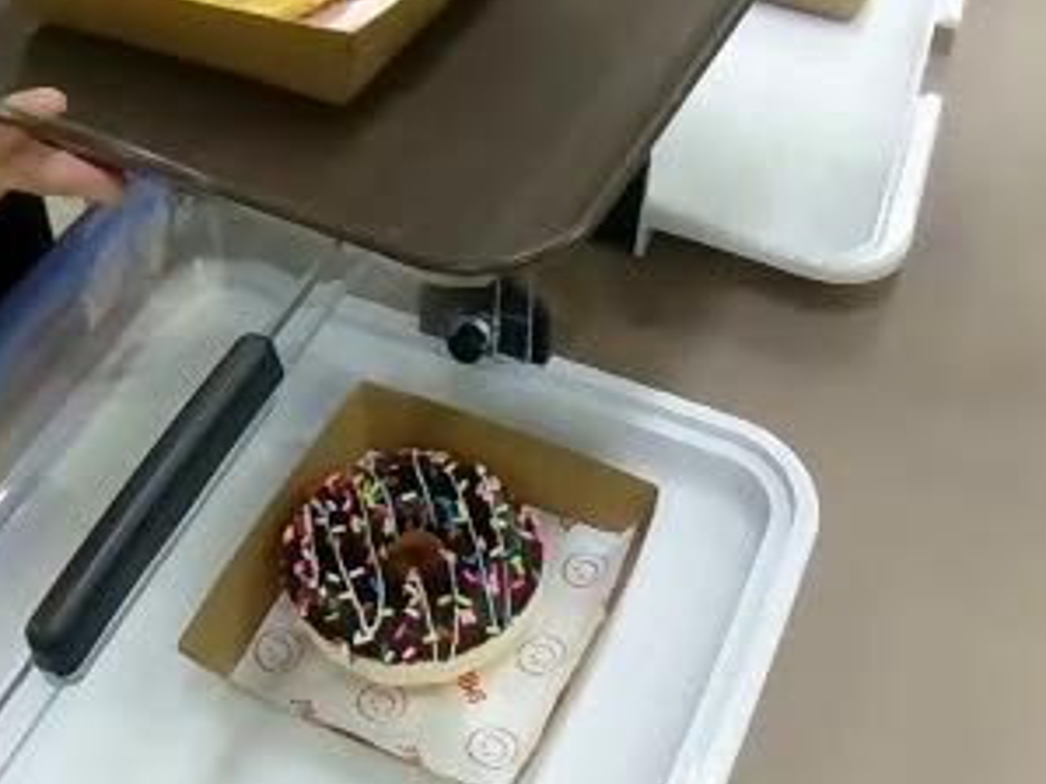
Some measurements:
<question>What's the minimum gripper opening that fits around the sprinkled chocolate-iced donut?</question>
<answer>It measures about 8.6 cm.</answer>
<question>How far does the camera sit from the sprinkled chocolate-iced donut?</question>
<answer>About 44.7 cm from the camera.</answer>
